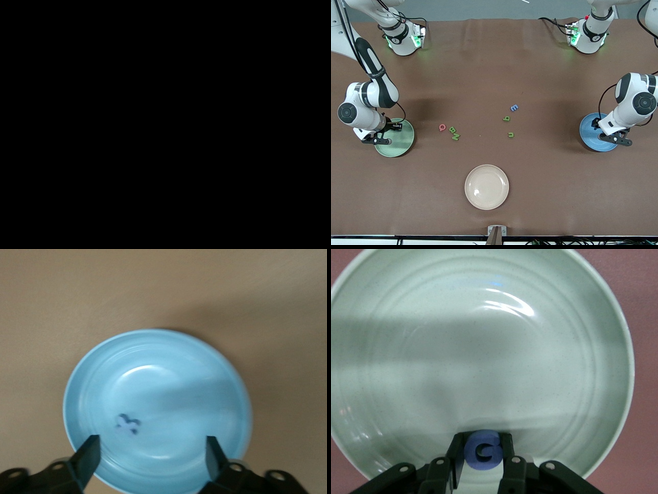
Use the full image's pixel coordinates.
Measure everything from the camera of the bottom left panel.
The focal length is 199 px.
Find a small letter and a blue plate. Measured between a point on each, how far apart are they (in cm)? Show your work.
Small letter: pixel (127, 424), depth ≈ 23.0 cm
Blue plate: pixel (168, 382), depth ≈ 22.0 cm
Difference in the image plane ≈ 6.9 cm
Depth difference = 23.0 - 22.0 = 1.0 cm
Total distance = √(difference in the image plane² + depth difference²) = √(6.9² + 1.0²) = 7.0 cm
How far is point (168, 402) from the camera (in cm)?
22.6
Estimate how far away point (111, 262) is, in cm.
20.0
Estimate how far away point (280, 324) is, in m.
0.200
